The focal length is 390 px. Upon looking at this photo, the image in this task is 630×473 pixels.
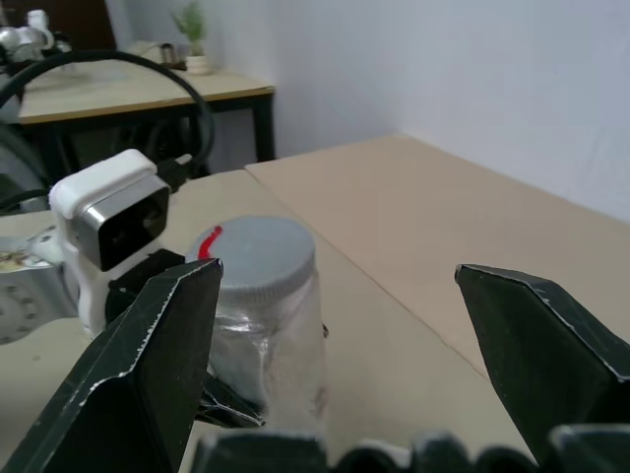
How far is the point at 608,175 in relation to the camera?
1.859 feet

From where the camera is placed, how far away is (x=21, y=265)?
221 mm

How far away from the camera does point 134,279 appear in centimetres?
20.7

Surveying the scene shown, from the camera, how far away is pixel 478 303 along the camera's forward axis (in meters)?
0.092

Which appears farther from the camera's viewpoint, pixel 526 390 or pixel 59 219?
pixel 59 219

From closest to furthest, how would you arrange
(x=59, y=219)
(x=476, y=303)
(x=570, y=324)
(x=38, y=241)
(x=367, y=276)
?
1. (x=570, y=324)
2. (x=476, y=303)
3. (x=59, y=219)
4. (x=38, y=241)
5. (x=367, y=276)

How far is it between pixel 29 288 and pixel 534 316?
0.861 ft

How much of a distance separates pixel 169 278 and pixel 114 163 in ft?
0.428

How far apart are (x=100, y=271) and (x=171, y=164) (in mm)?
67

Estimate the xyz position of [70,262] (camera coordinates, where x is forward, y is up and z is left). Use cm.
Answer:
(19.7, -1.3, 12.2)

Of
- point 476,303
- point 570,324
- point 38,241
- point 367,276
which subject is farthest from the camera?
point 367,276

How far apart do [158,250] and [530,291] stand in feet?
0.639

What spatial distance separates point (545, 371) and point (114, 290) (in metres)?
0.198

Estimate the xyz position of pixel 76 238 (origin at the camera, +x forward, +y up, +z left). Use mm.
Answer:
(179, -1, 108)

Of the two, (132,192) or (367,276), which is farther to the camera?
(367,276)

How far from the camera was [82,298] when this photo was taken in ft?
0.694

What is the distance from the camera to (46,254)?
0.742ft

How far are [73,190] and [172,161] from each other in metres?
0.056

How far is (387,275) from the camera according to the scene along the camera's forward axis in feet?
1.528

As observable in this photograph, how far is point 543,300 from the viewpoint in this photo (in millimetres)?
70

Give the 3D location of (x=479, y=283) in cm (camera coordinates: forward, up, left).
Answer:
(9.1, -1.1, -4.0)

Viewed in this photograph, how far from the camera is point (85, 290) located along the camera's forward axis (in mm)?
205
